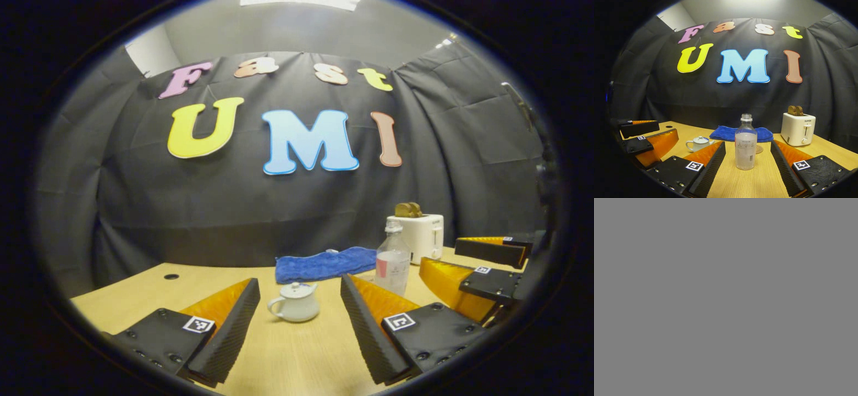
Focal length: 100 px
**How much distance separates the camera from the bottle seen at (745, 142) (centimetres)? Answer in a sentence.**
Relative to the camera, the bottle seen at (745, 142) sits at a depth of 19.6 cm.

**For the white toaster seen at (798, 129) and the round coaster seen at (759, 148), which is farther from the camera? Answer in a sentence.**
Of the white toaster seen at (798, 129) and the round coaster seen at (759, 148), the one with the larger depth is the round coaster.

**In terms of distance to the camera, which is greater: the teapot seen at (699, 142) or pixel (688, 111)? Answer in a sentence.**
For the teapot seen at (699, 142) versus pixel (688, 111), the deeper object is pixel (688, 111).

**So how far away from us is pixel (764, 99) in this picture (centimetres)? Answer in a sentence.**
The camera is separated from pixel (764, 99) by 55.5 cm.

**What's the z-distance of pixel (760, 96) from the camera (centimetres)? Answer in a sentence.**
The depth of pixel (760, 96) is 56.1 cm.

